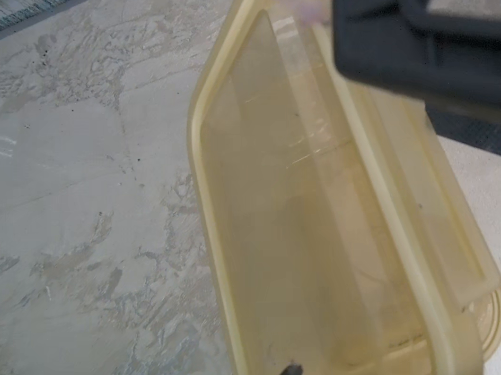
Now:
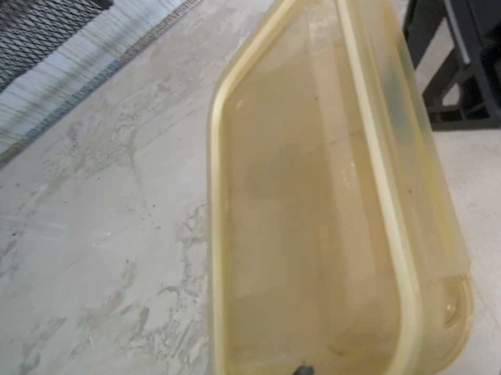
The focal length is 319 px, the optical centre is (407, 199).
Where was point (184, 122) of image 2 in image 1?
[184, 75]
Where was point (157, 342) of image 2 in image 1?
[128, 308]
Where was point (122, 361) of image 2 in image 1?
[85, 320]
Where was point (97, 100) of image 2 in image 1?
[78, 17]
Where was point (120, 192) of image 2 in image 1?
[99, 133]
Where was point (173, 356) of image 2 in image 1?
[146, 327]
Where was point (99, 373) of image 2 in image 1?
[55, 328]
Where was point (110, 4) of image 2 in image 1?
out of view
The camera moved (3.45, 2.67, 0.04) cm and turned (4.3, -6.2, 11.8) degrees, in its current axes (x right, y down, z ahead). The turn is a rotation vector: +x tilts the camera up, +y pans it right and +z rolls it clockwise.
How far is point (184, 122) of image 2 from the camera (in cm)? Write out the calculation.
In image 1: (184, 75)
Lens distortion: small, but non-square pixels can throw off triangulation
Depth by eye ≈ 30.1 cm
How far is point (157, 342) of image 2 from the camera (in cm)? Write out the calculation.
In image 1: (128, 308)
Lens distortion: small, but non-square pixels can throw off triangulation
Depth by eye ≈ 24.1 cm
